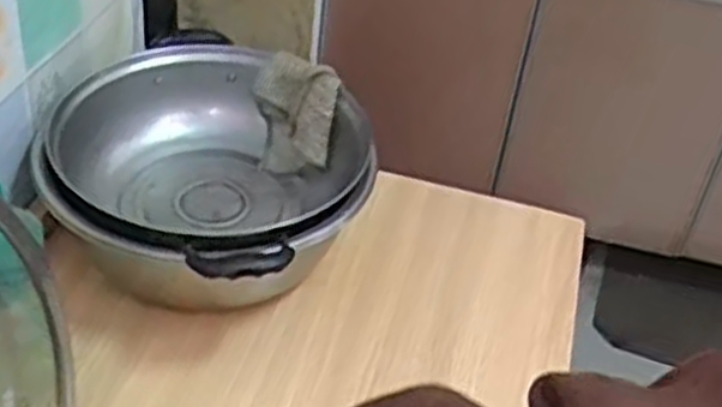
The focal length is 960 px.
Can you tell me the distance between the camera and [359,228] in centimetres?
88.6

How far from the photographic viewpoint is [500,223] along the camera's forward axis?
91.5 centimetres

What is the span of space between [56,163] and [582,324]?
1.251 meters

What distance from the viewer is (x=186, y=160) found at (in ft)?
2.898

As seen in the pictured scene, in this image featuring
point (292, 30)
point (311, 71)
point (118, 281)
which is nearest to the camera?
point (118, 281)

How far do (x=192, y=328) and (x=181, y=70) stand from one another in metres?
0.245

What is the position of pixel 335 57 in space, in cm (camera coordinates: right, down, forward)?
(-6.2, -35.2, 228.3)

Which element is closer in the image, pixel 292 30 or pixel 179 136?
pixel 179 136

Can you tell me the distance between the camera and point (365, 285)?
0.866m

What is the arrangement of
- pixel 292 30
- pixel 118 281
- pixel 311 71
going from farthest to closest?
pixel 292 30, pixel 311 71, pixel 118 281

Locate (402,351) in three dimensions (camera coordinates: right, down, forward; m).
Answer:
(0.036, 0.127, 0.832)

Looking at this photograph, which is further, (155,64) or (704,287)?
(704,287)

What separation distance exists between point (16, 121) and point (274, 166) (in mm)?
235

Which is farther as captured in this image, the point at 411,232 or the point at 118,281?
the point at 411,232

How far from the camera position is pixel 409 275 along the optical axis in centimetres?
89.2

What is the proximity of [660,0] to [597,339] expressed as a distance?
62.6 cm

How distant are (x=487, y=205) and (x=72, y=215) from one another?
40.2 centimetres

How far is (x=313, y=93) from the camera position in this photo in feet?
2.824

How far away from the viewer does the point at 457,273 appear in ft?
2.951

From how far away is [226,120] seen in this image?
0.894m

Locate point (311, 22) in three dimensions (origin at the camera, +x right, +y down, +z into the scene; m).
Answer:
(-0.088, -0.321, 1.681)

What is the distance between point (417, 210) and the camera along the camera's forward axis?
0.917 meters

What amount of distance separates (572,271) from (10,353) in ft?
1.660
